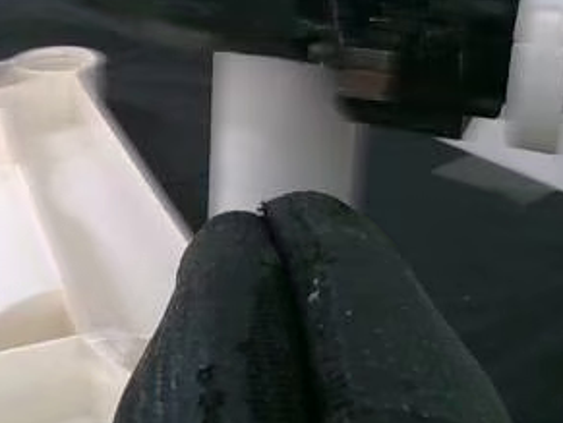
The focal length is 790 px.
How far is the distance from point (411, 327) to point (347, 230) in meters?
0.015

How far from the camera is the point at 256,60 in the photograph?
0.570 ft

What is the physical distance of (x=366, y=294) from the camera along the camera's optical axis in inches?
2.82

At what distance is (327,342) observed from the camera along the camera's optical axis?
6.7 cm

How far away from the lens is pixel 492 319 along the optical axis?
1.135 ft

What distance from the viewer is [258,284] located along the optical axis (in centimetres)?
7.3

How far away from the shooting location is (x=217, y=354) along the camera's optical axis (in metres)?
0.065

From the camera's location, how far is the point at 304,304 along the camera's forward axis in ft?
0.234

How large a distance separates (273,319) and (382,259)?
0.014 meters

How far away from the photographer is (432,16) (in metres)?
0.142

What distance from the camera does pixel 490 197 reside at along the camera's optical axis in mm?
448

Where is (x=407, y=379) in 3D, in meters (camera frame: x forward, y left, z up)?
(0.064, -0.010, -0.013)

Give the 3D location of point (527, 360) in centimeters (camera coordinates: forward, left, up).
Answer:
(32.2, -9.4, -5.7)

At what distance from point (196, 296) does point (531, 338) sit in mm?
287

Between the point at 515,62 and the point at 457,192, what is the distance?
0.314 meters

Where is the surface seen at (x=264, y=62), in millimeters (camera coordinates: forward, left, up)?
(173, 4, 32)

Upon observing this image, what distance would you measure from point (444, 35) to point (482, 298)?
234 mm
